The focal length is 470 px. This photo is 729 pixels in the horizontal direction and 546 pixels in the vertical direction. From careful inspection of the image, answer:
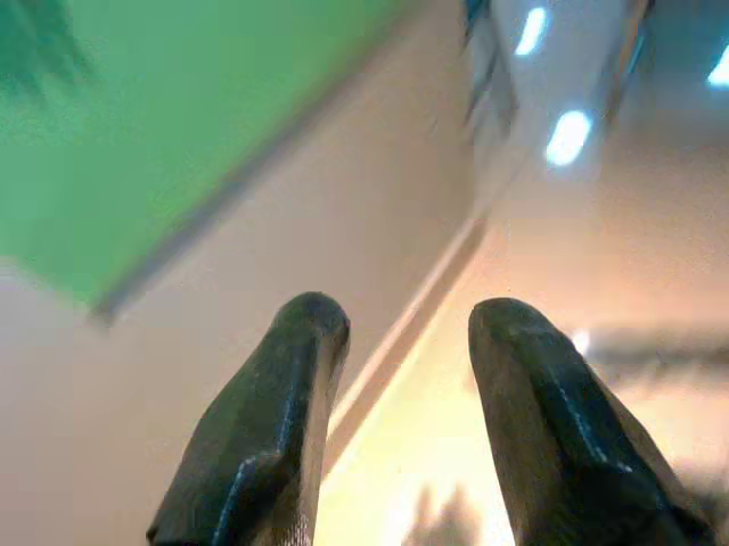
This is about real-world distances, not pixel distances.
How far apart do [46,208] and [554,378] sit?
1.148 ft

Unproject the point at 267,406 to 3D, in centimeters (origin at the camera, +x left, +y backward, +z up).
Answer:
(1.4, -6.3, -1.8)

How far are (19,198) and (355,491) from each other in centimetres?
72.9

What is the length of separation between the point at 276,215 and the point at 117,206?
178 mm

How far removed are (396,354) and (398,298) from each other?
0.425ft

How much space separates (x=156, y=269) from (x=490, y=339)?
0.373 meters

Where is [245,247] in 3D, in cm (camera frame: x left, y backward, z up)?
(12.9, -48.1, 2.7)

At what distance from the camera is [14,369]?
13.29 inches

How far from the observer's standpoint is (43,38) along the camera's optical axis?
274mm

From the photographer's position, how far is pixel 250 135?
1.381 feet

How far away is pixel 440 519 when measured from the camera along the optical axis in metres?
0.793

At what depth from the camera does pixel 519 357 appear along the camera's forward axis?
0.074 m

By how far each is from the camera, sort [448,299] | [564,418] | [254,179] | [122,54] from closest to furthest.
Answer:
[564,418]
[122,54]
[254,179]
[448,299]

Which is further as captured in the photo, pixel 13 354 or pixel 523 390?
pixel 13 354

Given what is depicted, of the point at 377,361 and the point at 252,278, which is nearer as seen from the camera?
the point at 252,278

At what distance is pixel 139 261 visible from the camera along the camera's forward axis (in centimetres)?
38.1

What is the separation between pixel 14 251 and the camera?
1.000 ft

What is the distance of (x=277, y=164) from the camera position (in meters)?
0.471

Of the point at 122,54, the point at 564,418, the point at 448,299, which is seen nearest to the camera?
the point at 564,418

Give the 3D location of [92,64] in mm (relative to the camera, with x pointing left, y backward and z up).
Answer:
(181, -299, 138)

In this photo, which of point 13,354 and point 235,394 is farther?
point 13,354

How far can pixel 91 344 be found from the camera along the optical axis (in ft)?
1.242

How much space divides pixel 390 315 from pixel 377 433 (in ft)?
0.761
